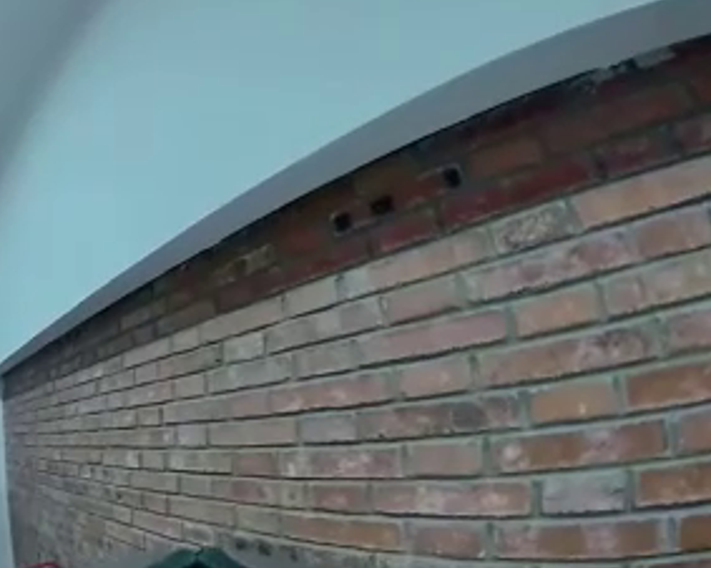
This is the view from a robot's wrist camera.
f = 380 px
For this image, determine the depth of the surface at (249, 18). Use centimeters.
76.5 centimeters
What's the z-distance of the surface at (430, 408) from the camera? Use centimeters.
59.4 centimeters
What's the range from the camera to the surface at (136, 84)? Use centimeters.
96.3 centimeters
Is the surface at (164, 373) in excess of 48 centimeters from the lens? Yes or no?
yes
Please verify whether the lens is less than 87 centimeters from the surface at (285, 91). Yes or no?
yes
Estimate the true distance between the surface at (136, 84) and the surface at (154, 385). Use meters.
0.898 meters
